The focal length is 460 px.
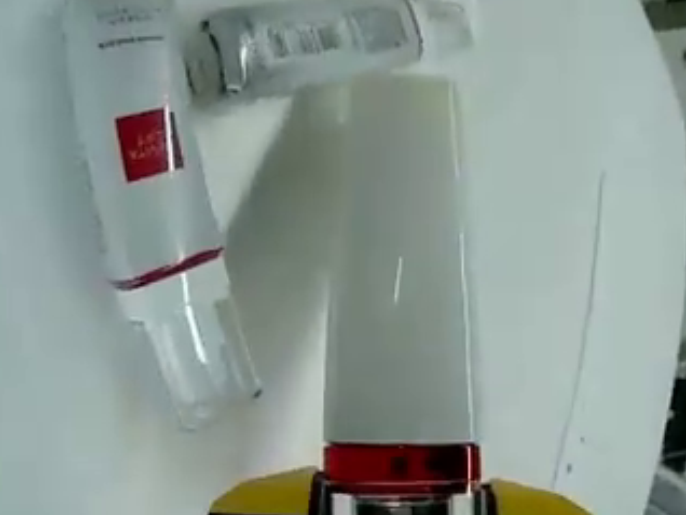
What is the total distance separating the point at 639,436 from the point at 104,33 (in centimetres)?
74.3

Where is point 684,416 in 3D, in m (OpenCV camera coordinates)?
(2.397, 1.149, 2.422)

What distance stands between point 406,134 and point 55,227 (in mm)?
108

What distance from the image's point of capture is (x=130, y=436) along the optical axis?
0.122m

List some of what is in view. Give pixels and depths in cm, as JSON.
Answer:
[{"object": "red-square bottle", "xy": [149, 199], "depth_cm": 10.1}, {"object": "barcode tube", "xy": [307, 48], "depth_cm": 13.7}, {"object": "tall white bottle", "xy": [400, 283], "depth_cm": 12.1}]

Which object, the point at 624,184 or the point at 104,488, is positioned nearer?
the point at 104,488

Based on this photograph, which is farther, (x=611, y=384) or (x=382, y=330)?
(x=611, y=384)

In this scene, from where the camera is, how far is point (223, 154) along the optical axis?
0.470 feet

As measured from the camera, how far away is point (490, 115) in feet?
0.800

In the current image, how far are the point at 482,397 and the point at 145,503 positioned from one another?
18.7 cm

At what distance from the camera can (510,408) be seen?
263 mm

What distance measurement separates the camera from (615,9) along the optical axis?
454 mm

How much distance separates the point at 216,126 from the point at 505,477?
0.271m

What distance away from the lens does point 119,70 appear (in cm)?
9.4

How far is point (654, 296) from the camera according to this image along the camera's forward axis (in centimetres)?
53.9

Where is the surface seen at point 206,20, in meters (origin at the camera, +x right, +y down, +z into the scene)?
(-0.049, -0.079, 0.134)

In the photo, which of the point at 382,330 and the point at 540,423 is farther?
the point at 540,423

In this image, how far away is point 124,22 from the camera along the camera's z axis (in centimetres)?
9.2
